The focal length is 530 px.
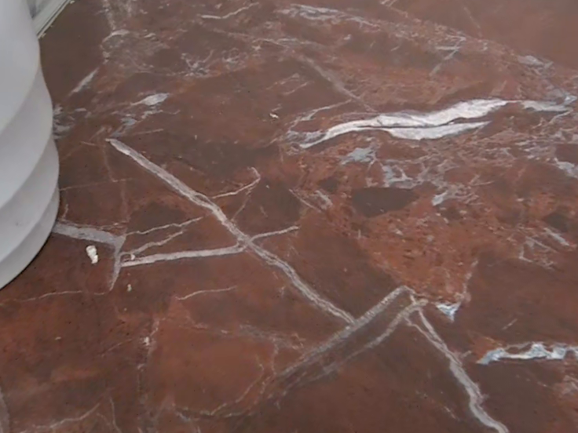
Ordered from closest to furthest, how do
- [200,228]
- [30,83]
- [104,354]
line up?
[30,83]
[104,354]
[200,228]

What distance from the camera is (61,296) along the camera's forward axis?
7.73 inches

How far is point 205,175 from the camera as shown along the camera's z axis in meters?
0.23

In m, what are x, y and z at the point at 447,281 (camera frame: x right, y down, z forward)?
(0.057, 0.022, 0.203)

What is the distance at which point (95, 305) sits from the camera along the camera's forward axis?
0.19 m

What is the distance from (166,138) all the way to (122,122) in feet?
0.09

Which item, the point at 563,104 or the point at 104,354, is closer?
the point at 104,354

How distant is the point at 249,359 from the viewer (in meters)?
0.18

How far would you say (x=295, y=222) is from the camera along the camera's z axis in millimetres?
218

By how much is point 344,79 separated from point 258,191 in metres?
0.08

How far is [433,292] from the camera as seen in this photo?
7.86 inches

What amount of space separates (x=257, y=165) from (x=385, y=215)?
6.0 cm

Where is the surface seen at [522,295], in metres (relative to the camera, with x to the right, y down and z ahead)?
(0.082, 0.026, 0.200)

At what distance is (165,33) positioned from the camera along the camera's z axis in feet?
0.97

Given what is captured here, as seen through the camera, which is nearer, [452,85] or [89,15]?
[452,85]

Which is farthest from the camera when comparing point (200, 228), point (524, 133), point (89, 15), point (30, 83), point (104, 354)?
point (89, 15)

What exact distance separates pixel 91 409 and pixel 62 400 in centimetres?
1.1

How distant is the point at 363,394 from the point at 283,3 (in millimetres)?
222

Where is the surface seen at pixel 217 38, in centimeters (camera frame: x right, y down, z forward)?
(-4.2, -9.4, 29.3)

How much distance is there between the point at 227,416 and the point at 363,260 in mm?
76

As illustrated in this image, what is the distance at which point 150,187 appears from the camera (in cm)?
22.9

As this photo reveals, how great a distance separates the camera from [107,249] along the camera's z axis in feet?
0.69

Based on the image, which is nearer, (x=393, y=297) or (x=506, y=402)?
(x=506, y=402)
